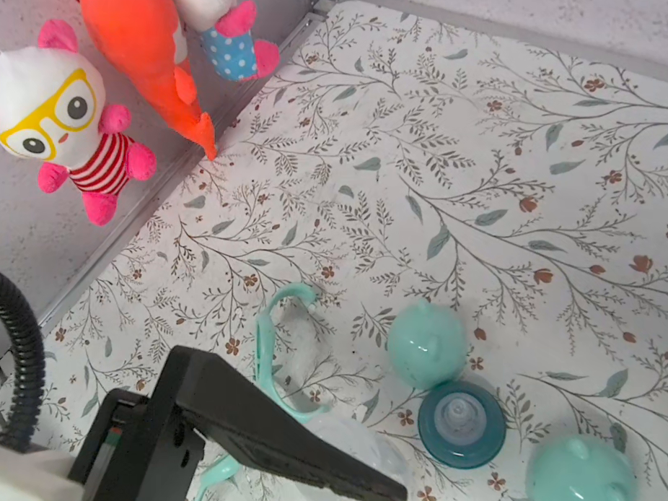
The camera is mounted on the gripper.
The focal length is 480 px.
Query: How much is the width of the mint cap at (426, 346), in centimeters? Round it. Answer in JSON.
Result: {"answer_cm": 7}
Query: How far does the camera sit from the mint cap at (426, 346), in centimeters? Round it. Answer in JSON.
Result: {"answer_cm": 40}
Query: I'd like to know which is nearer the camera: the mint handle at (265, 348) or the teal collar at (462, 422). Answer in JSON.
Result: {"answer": "teal collar"}
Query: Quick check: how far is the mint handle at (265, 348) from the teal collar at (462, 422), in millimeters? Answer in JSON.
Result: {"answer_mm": 174}
